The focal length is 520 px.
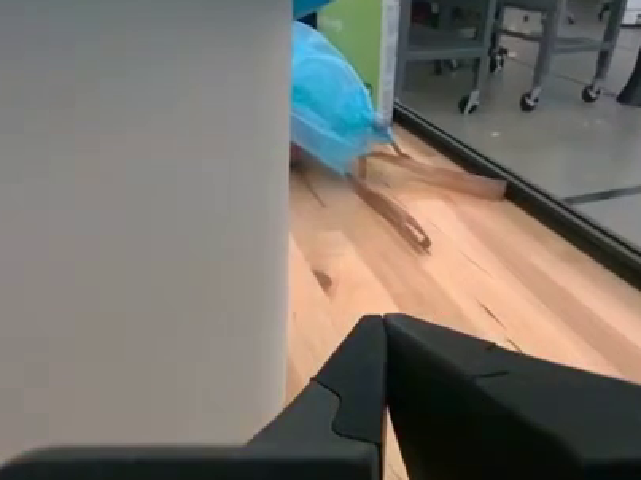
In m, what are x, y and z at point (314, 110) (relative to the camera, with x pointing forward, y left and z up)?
(0.547, 0.007, 0.137)

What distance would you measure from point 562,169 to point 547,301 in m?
2.445

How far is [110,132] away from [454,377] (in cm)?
10.6

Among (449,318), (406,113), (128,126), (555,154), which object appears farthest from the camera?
(555,154)

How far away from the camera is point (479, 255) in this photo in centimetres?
43.2

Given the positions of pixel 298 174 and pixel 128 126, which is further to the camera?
pixel 298 174

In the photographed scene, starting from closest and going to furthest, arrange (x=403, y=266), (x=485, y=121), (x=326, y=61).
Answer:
1. (x=403, y=266)
2. (x=326, y=61)
3. (x=485, y=121)

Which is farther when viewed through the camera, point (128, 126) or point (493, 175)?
point (493, 175)

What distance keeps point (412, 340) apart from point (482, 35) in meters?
3.642

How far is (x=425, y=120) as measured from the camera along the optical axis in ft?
2.253

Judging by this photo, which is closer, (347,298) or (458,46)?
(347,298)

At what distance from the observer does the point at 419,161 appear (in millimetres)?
611

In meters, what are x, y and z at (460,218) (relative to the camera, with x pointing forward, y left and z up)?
(0.488, -0.133, 0.020)

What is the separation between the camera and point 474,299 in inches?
14.89

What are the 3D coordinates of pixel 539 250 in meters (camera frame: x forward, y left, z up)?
(0.437, -0.189, -0.009)

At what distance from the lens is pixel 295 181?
0.554 m

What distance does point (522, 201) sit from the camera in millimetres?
504

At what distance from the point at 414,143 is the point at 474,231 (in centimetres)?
22.4

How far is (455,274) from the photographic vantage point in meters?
0.407

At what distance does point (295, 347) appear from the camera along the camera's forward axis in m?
0.335

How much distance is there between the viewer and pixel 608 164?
8.504 feet

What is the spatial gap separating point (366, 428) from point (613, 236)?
0.440m

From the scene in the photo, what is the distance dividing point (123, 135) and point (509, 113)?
3.511m
